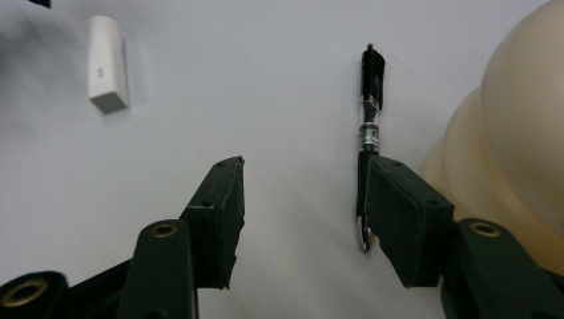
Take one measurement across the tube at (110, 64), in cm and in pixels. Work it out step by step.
Physical span ~ 2.6 cm
Edge pixels: (88, 66), (125, 63)
Span in the image = sqrt((125 - 88)**2 + (66 - 63)**2) = 37 px
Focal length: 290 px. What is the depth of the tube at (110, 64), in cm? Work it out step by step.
Distance from the camera = focal length * physical span / span in the image = 290 * 2.6 / 37 = 20.4 cm
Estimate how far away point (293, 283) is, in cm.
14.0
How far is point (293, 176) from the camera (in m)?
0.171
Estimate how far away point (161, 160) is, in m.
0.185
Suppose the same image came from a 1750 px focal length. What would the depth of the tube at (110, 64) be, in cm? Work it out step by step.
Distance from the camera = focal length * physical span / span in the image = 1750 * 2.6 / 37 = 123.0 cm
